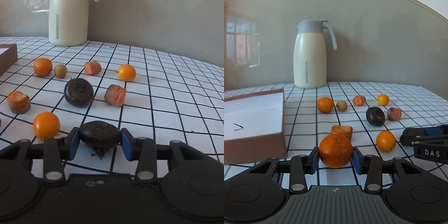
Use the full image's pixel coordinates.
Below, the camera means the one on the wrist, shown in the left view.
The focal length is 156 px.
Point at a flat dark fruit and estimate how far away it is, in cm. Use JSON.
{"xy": [99, 135], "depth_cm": 12.7}
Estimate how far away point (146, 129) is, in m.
0.196
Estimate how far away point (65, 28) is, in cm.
43.5
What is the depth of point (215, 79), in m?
0.366
